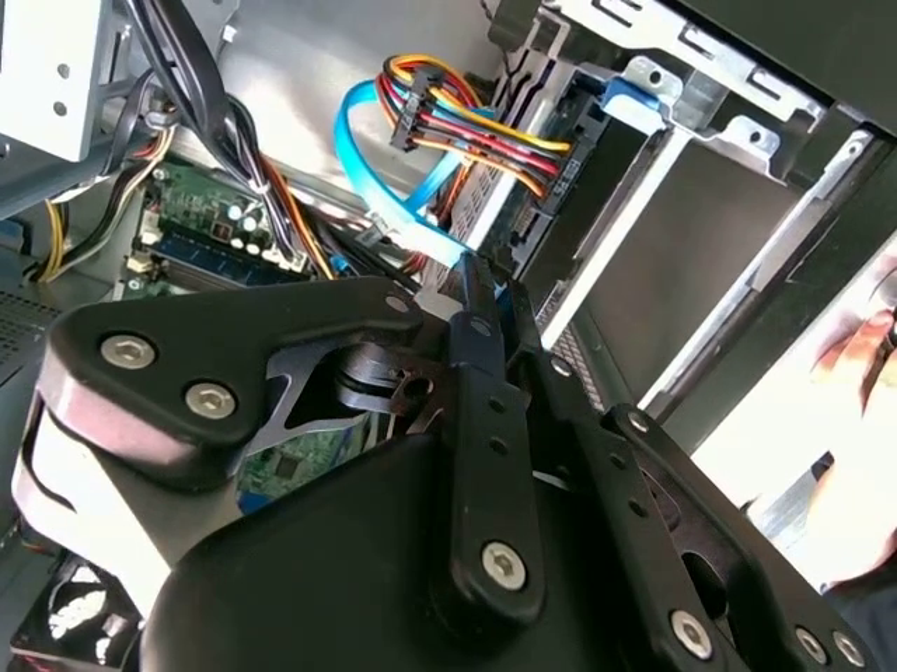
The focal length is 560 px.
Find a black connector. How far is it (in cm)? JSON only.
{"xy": [428, 77], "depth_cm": 15.6}
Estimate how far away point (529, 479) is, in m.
0.082
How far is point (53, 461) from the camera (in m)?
0.074
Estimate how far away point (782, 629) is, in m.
0.080
